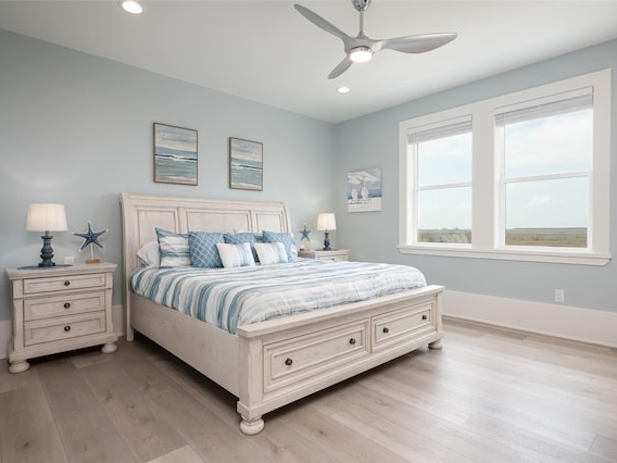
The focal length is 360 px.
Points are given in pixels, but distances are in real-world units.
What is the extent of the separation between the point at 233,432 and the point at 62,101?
325 centimetres

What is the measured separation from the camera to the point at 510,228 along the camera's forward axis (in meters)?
3.86

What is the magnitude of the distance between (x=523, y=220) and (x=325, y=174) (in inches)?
111

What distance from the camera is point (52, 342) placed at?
2.84 m

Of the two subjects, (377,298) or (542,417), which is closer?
(542,417)

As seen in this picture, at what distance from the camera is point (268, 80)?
4.01m

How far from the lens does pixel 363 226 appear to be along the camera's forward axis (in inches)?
207

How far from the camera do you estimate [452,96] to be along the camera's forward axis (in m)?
4.19

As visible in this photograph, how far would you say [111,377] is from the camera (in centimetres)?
256

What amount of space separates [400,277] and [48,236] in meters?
2.96

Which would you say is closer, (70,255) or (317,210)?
(70,255)

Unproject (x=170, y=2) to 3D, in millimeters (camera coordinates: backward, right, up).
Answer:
(-2618, -1006, 1666)

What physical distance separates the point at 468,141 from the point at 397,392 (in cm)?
312

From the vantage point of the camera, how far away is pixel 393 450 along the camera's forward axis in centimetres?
169

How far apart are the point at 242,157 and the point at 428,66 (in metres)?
2.39

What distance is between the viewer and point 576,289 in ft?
10.9

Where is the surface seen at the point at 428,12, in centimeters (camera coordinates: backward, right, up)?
(-267, 91, 165)

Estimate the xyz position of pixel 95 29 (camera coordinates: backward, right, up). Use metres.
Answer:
(-3.00, -1.77, 1.68)

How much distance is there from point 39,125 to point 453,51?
12.4 feet

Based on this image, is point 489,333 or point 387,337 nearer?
point 387,337

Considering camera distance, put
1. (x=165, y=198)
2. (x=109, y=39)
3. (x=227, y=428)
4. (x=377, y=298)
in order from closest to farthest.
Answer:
(x=227, y=428), (x=377, y=298), (x=109, y=39), (x=165, y=198)

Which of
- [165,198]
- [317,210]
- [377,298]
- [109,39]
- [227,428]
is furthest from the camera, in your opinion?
[317,210]

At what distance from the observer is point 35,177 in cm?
318
